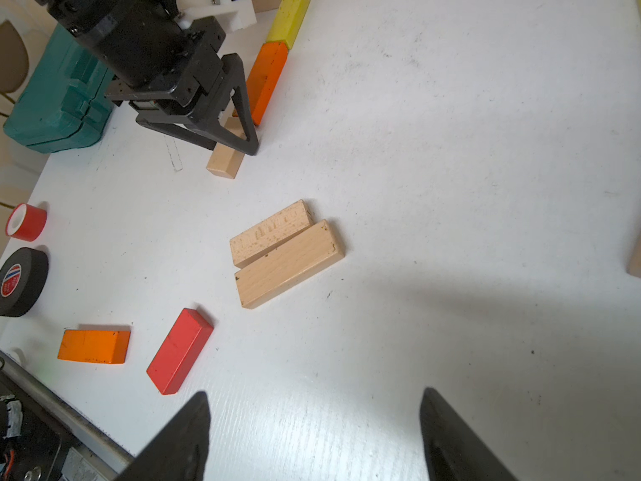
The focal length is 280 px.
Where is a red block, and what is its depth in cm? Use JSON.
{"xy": [190, 333], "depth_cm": 24.1}
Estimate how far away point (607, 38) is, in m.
0.192
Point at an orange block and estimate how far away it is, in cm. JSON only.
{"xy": [86, 345], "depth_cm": 29.2}
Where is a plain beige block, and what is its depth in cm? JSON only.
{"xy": [310, 253], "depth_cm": 21.9}
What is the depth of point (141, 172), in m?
0.372
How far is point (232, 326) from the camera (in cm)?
24.4
